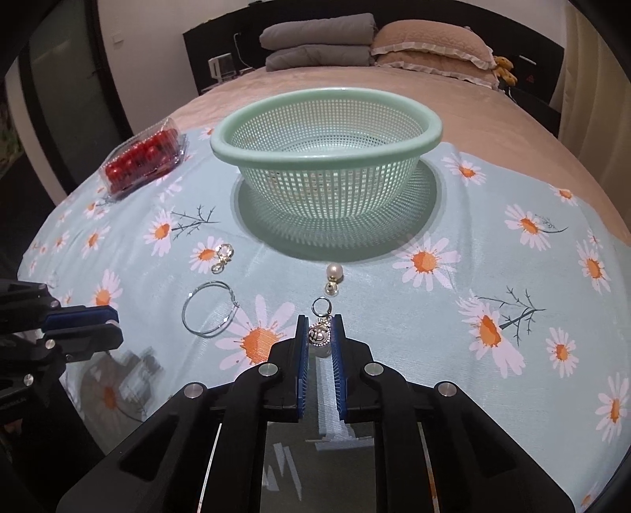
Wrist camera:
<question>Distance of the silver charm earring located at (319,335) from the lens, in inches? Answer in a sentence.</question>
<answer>The silver charm earring located at (319,335) has a depth from the camera of 5.6 in.</answer>
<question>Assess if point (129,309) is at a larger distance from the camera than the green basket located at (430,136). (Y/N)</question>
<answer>Y</answer>
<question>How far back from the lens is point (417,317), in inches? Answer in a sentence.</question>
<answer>Point (417,317) has a depth from the camera of 5.7 in.</answer>
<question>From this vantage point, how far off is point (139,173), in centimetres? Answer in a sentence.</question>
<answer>Relative to the camera, point (139,173) sits at a depth of 30.7 cm.</answer>
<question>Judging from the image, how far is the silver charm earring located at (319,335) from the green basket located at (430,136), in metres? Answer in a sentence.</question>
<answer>Between the silver charm earring located at (319,335) and the green basket located at (430,136), the distance is 0.155 m.</answer>
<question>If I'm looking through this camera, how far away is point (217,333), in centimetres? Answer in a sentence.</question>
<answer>The distance from the camera to point (217,333) is 14.9 cm.</answer>
